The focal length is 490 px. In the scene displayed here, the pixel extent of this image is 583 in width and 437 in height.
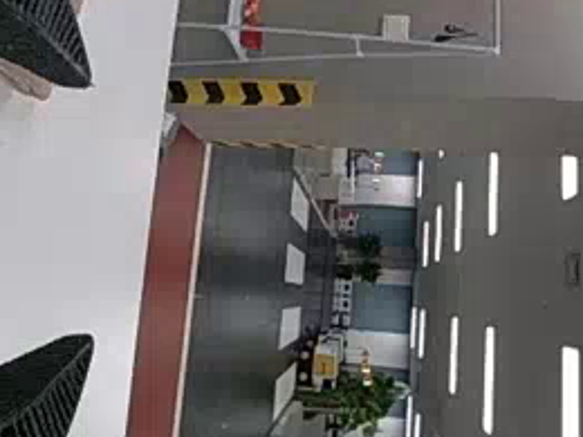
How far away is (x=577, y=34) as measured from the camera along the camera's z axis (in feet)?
7.142

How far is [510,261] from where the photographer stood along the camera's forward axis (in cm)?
568.4

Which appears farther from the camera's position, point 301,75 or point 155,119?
point 301,75

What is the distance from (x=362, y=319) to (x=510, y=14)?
11527 mm

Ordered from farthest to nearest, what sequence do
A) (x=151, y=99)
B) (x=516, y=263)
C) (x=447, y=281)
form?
(x=447, y=281) → (x=516, y=263) → (x=151, y=99)

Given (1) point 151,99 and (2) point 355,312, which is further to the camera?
(2) point 355,312

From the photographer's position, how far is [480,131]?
259.9cm

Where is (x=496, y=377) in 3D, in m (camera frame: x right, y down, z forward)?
(2.474, 1.922, 5.926)

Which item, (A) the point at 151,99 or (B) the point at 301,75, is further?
(B) the point at 301,75

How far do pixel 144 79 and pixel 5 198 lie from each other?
27.7 cm

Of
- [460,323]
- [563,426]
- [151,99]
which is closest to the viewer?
[151,99]

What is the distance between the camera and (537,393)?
458.1cm

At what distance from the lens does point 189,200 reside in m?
3.015

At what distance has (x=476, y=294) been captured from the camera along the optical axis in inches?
286.25

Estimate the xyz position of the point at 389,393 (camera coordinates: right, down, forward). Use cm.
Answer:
(185.1, 332.9, 935.0)

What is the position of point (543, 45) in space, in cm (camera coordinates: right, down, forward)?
(114.0, -78.3, 218.9)

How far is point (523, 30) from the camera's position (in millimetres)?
2217

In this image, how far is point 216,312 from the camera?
3.730 metres

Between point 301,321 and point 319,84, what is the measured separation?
22.302 feet

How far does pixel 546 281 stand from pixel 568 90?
287.6cm

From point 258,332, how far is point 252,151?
1.997 m

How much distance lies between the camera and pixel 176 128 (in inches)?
93.05

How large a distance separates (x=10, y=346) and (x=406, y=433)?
12.878 meters
